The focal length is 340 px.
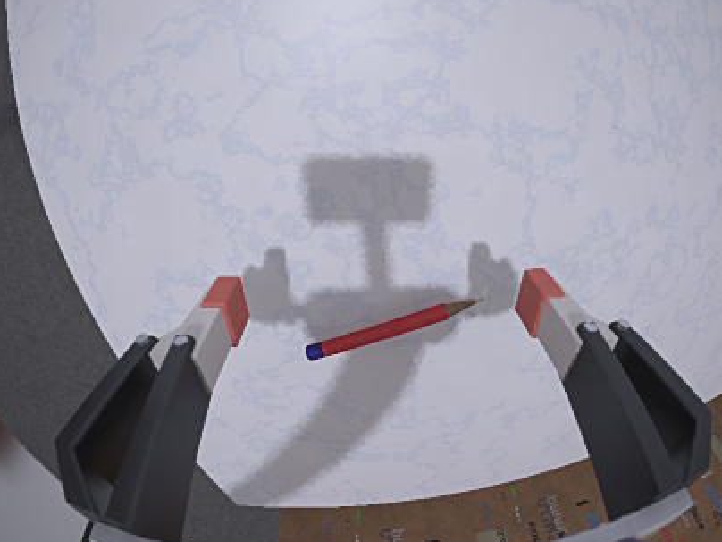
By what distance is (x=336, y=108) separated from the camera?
6.55 inches

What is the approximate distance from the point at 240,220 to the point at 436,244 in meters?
0.119

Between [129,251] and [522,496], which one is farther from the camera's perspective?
[522,496]

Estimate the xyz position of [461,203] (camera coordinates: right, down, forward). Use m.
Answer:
(0.059, -0.040, 0.193)

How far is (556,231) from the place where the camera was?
0.202 m

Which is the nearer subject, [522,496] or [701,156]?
[701,156]

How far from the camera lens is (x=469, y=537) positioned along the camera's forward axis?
46.1cm

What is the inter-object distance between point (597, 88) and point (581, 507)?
682 millimetres

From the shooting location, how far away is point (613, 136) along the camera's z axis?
0.169m

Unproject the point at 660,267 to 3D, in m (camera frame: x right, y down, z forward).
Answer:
(0.256, -0.004, 0.217)

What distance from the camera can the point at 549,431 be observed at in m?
0.316

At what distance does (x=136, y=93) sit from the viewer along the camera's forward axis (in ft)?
0.503

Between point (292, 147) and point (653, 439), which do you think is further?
point (292, 147)

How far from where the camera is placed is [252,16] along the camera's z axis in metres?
0.140

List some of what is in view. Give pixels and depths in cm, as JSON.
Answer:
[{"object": "marker", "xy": [386, 330], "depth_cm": 22.3}]

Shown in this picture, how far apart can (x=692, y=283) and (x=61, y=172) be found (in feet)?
1.782

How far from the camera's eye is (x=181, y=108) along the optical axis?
0.161 meters

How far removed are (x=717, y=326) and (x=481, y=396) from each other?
342mm
